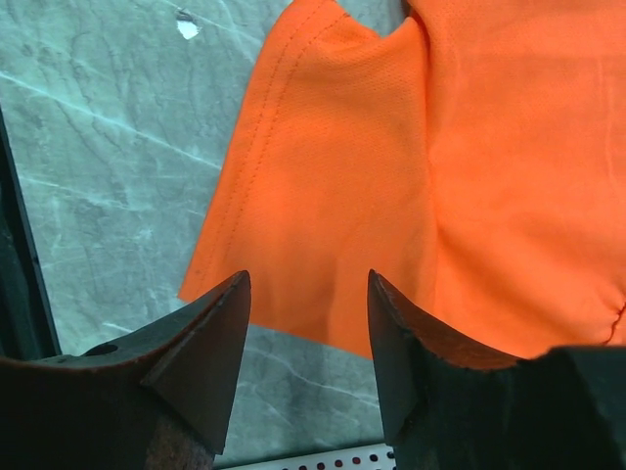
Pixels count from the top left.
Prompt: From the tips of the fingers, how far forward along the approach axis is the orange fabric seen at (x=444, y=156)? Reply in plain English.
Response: Around 6.3 centimeters to go.

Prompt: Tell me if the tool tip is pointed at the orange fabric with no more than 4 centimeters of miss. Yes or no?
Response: no

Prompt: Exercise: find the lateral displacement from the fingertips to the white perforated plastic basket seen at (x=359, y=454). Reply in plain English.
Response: Just about 3.0 centimeters to the right.

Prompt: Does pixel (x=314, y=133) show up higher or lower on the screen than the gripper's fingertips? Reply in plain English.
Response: In the picture, pixel (x=314, y=133) appears higher than the gripper's fingertips.

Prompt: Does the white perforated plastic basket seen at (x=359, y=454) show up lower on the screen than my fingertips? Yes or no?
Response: Yes.

